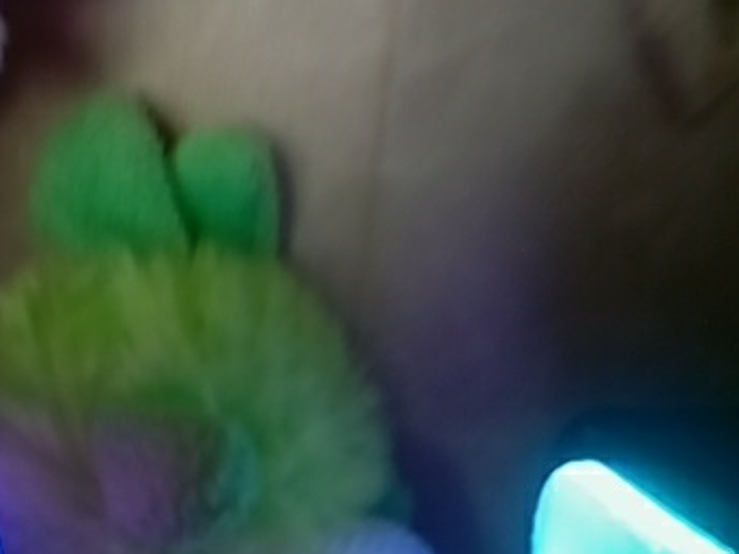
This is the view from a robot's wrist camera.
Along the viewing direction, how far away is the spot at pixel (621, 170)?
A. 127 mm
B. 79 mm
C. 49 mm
B
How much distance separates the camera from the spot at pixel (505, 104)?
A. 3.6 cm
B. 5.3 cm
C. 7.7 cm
C
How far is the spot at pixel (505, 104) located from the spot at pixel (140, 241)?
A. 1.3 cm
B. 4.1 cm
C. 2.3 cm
B
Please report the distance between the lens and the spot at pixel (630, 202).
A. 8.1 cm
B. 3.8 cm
A
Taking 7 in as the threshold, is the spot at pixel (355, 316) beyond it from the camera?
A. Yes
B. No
B
